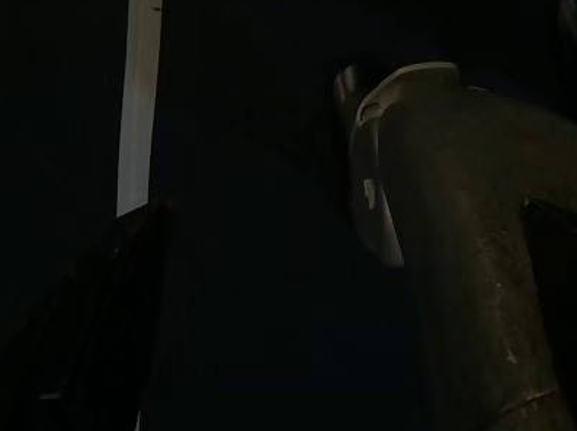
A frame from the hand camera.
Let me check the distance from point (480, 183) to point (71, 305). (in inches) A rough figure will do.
About 4 inches, straight-line.
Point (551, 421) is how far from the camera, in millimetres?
About 94 millimetres from the camera.
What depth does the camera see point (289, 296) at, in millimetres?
Around 628 millimetres.
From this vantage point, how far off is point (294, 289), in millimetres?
Its depth is about 627 millimetres.
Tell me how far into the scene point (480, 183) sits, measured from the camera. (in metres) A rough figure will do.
About 0.13 metres.
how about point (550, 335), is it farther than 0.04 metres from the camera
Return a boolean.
true
